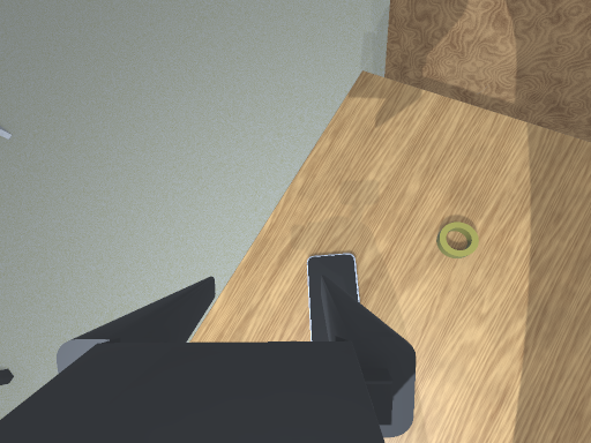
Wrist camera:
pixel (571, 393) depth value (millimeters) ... 337
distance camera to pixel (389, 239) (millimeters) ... 435
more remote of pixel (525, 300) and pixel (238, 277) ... pixel (238, 277)
